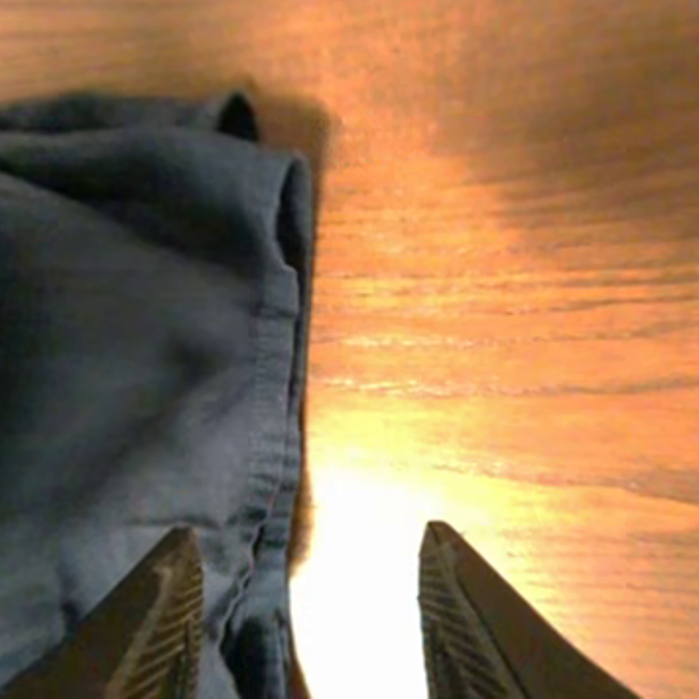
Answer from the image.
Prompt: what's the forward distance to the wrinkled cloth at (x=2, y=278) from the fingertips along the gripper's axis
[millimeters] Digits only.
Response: 178

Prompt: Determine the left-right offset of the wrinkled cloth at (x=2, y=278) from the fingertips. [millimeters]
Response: left 126

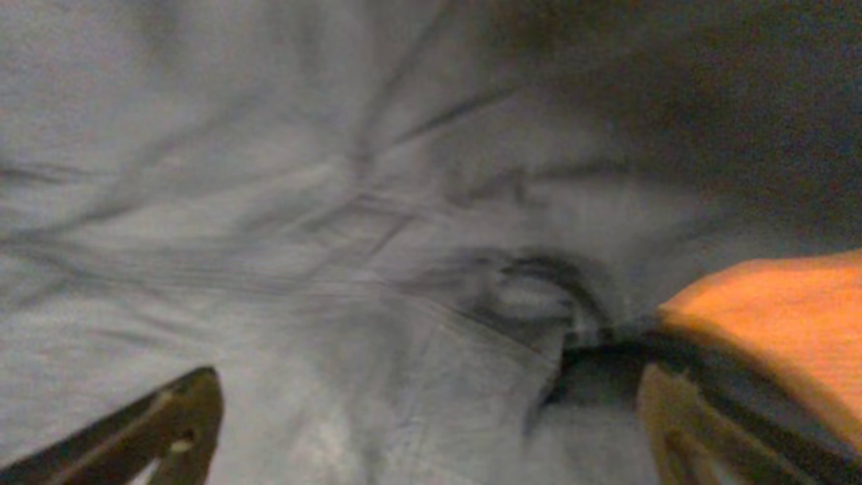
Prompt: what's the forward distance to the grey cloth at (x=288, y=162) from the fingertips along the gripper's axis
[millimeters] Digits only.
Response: 135

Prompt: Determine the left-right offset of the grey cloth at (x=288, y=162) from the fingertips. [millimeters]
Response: left 67

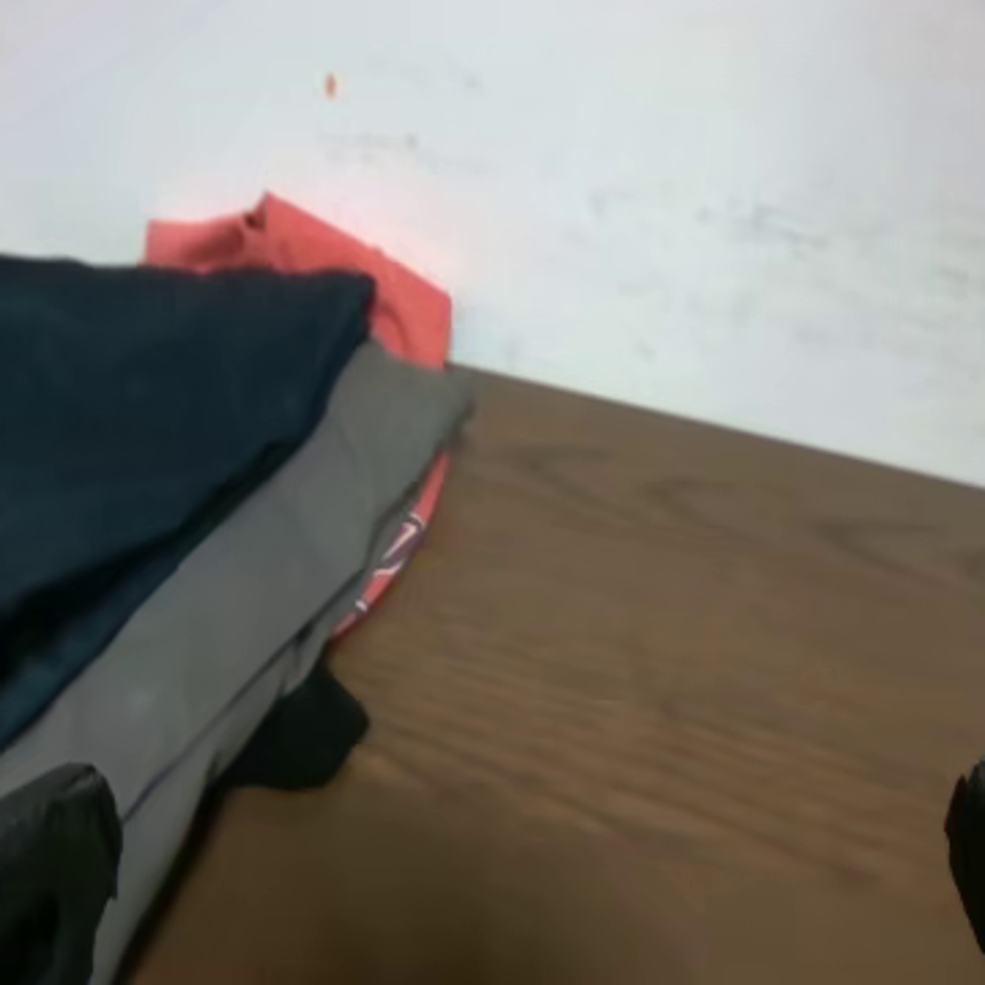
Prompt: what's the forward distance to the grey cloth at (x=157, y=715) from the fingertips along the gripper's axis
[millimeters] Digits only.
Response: 168

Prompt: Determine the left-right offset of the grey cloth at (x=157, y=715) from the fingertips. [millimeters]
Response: left 131

